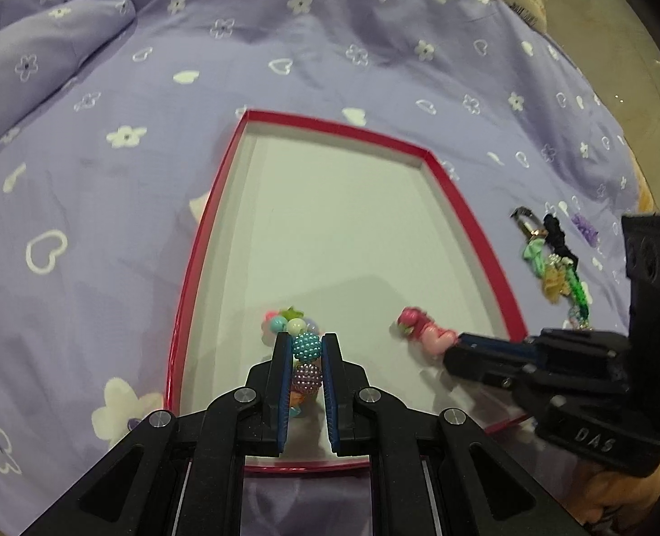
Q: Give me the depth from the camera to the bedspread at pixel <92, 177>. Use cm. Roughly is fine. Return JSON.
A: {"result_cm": 16}
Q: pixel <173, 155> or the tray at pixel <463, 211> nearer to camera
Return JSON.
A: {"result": "pixel <173, 155>"}
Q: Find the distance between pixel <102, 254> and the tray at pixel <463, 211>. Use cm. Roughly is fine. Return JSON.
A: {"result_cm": 30}
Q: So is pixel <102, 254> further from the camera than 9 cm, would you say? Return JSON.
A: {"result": true}
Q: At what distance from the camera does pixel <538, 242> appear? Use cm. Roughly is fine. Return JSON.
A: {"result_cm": 27}
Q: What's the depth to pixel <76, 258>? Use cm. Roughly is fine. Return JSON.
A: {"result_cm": 13}
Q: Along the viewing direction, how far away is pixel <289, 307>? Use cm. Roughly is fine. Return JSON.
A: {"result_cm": 15}
